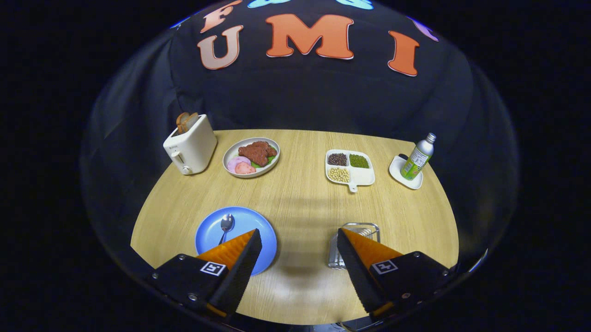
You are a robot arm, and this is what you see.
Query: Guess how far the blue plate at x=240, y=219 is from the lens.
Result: about 0.333 meters
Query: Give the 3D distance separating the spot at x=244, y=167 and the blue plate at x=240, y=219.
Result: about 0.196 meters
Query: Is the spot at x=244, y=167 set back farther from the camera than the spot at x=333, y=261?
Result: yes
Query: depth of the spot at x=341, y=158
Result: about 0.474 meters
